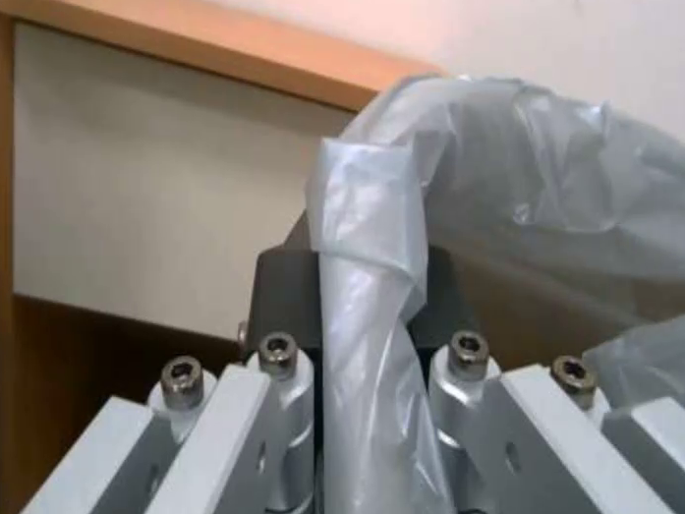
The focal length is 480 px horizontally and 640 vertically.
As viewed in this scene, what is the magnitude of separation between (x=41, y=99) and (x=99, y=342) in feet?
1.137

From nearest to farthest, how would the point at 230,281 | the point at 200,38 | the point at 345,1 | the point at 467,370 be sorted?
the point at 467,370
the point at 200,38
the point at 230,281
the point at 345,1

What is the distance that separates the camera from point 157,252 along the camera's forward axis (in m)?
0.318

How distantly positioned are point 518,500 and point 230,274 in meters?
0.267

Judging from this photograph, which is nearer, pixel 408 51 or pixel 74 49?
pixel 74 49

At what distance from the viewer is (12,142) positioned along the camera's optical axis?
28.9 centimetres

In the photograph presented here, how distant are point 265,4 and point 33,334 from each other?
38.0 cm

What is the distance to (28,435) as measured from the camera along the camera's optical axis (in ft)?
1.308

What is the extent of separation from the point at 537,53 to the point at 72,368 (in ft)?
2.041

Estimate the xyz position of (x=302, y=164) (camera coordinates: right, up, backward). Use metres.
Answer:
(-0.027, 0.045, -0.311)

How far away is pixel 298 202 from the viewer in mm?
318

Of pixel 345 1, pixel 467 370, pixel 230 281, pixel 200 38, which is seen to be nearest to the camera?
pixel 467 370

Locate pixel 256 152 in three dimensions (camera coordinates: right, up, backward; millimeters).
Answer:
(-55, 50, -305)

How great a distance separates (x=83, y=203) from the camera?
30.4 cm

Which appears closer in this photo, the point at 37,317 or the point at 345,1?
the point at 37,317

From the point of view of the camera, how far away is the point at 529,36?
625 millimetres

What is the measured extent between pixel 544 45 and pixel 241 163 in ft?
1.595

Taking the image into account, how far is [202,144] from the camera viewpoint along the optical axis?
11.83 inches

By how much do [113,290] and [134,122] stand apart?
0.299 ft

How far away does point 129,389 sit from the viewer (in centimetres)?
61.1

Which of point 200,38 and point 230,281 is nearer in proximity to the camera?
point 200,38

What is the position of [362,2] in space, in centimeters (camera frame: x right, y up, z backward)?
(2.4, 23.6, -58.8)

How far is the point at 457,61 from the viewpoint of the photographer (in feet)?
2.051
